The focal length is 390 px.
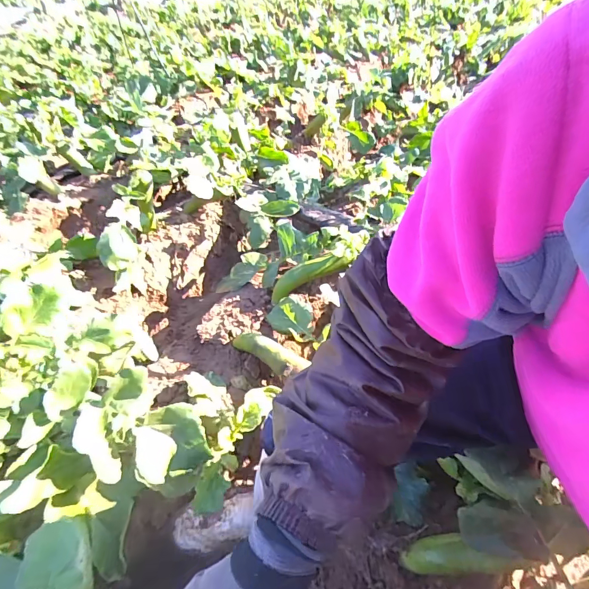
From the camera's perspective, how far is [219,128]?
120.2 cm

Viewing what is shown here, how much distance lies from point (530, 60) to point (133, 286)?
1.032m

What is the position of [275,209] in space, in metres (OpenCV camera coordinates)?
(-0.052, -0.239, 1.076)

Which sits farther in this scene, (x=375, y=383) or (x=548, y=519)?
(x=548, y=519)

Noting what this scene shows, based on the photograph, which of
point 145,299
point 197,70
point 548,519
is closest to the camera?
point 548,519

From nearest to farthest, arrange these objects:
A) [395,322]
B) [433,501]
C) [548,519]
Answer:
[395,322], [548,519], [433,501]

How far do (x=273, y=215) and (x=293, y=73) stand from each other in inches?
40.57

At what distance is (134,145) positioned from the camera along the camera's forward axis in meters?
1.375

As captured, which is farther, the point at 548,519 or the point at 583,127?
the point at 548,519

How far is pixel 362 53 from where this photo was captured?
2.134 meters

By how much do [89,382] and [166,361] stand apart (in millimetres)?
211

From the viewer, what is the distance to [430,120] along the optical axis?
1332 millimetres

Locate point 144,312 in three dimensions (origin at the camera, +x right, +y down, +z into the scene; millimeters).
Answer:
(-404, 47, 1067)

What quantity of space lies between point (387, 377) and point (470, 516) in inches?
13.19

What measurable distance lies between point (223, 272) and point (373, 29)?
1962 mm

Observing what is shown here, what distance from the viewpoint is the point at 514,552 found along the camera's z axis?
0.474m

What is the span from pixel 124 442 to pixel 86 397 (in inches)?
3.70

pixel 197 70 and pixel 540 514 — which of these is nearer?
pixel 540 514

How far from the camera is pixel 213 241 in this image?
3.904ft

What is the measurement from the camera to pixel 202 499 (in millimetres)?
590

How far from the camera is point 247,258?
102.4cm

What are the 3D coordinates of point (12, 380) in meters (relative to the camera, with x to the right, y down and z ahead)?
(-0.470, 0.141, 0.673)

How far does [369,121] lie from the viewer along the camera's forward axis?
162.1 cm
